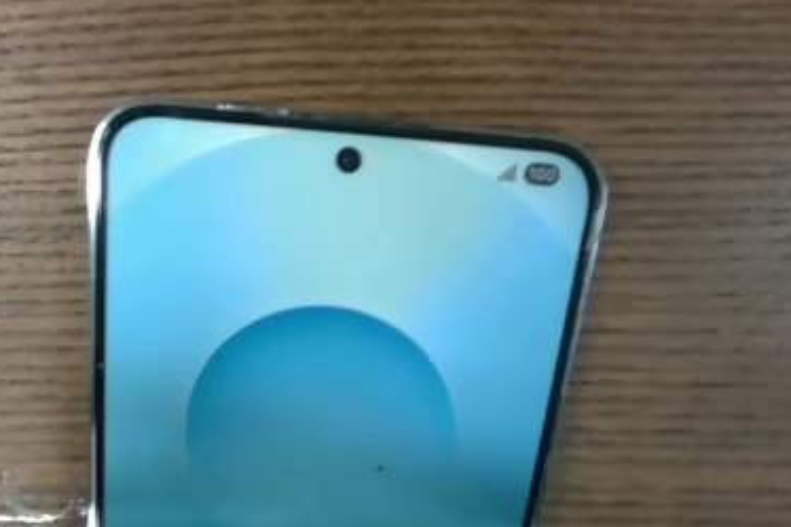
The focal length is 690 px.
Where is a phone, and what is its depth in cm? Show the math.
Pixel: (343, 261)
Edges: (94, 409), (557, 409)
Apparent size = 557 − 94 = 463 px
Physical size ≈ 7.4 cm
Distance = focal length × physical size ÷ apparent size = 690 × 7.4 ÷ 463 = 11.0 cm
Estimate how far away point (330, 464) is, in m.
0.111
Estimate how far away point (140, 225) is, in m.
0.101
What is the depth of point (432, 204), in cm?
10.0
